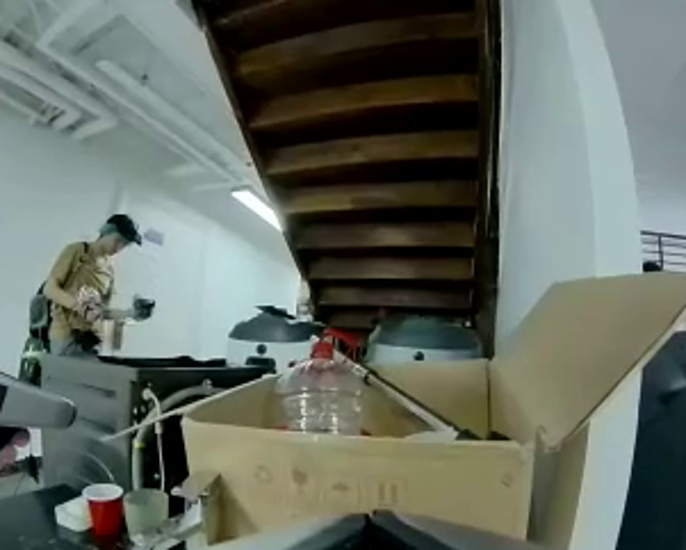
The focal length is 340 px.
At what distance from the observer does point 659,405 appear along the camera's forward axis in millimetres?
540

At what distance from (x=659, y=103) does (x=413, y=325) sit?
441.9 centimetres

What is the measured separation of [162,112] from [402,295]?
1.963 m

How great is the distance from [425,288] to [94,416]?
6.695 feet

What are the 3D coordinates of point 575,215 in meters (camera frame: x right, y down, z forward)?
(0.505, -0.148, 0.673)

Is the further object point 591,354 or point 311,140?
point 311,140

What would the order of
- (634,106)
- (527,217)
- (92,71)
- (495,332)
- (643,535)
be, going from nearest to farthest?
(643,535) < (527,217) < (92,71) < (495,332) < (634,106)

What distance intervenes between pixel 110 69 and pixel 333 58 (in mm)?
1186

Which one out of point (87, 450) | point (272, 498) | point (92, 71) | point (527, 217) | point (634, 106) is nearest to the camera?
point (272, 498)

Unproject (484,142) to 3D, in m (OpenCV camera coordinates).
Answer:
(0.655, -0.646, 1.552)

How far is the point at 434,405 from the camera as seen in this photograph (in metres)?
0.839

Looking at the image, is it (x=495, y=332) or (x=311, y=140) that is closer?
(x=311, y=140)

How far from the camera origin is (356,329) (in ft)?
8.250

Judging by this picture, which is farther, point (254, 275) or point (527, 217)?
point (254, 275)

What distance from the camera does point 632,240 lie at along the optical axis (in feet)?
1.716

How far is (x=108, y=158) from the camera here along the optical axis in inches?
90.12

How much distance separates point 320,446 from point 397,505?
0.397 ft

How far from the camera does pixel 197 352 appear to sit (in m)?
3.097

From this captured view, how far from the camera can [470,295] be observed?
225.4cm

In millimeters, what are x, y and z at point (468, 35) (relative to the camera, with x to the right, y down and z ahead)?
(488, -1004, 1268)

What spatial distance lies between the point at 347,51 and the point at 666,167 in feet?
16.929

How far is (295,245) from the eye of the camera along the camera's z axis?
7.560ft

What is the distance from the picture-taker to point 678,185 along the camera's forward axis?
3895 millimetres
